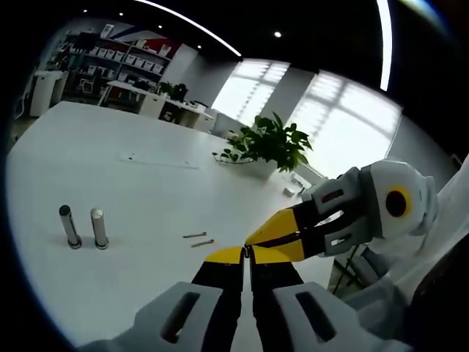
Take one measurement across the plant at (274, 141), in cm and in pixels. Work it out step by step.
True span: about 39.8 cm
Edges: (238, 135), (311, 147)
Apparent span = sqrt((311 - 238)^2 + (147 - 135)^2) = 74 px
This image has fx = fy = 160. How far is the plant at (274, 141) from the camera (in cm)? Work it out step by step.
Depth = focal length * true span / apparent span = 160 * 39.8 / 74 = 86.1 cm
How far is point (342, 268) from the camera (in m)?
1.697
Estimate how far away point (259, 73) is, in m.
3.239
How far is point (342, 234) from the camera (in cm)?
11.9
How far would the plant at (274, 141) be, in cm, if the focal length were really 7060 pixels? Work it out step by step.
Depth = focal length * true span / apparent span = 7060 * 39.8 / 74 = 3797.1 cm
